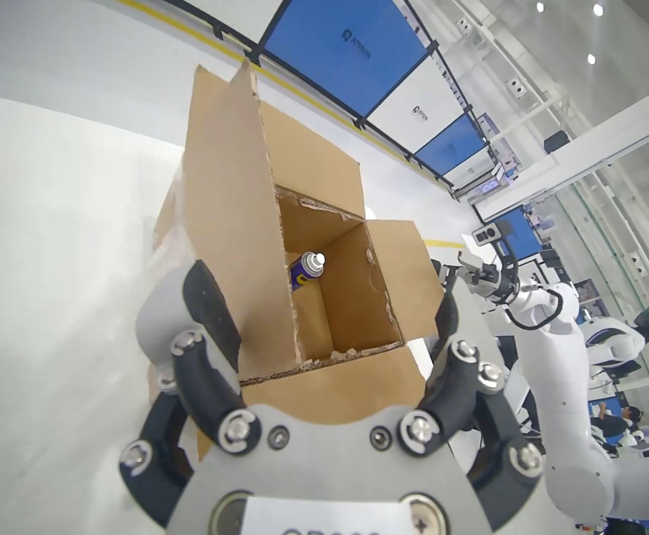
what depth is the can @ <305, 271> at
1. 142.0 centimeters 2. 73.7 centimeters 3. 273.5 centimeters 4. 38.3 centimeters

4.

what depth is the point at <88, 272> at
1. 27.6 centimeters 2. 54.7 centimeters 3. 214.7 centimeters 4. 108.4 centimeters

1.

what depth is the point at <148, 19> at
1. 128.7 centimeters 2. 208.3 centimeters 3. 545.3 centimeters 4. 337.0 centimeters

1.

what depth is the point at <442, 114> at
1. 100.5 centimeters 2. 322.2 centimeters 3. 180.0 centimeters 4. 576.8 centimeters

2.

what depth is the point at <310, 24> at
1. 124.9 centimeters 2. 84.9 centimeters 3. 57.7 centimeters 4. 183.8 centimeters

4.

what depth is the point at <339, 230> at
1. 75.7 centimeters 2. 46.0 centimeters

2.

